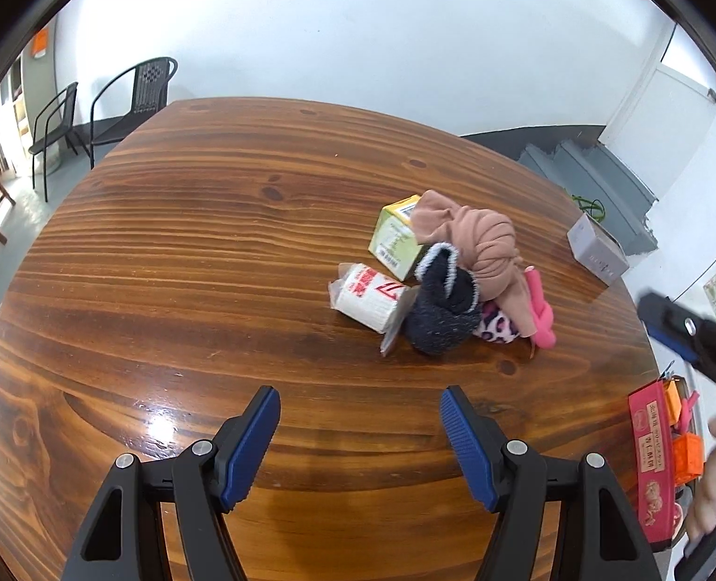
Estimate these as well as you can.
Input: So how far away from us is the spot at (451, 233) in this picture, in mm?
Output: About 199 millimetres.
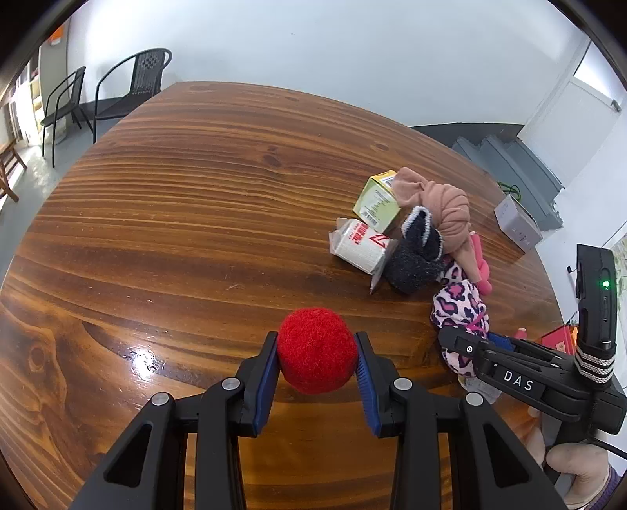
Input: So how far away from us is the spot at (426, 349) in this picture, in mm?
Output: About 198 millimetres.
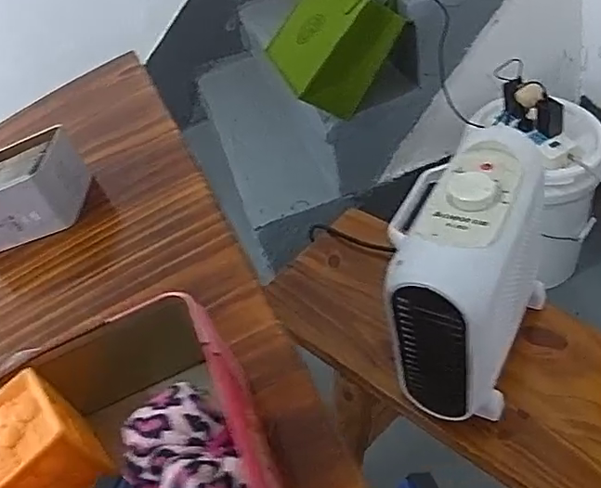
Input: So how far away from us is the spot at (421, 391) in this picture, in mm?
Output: About 536 millimetres.
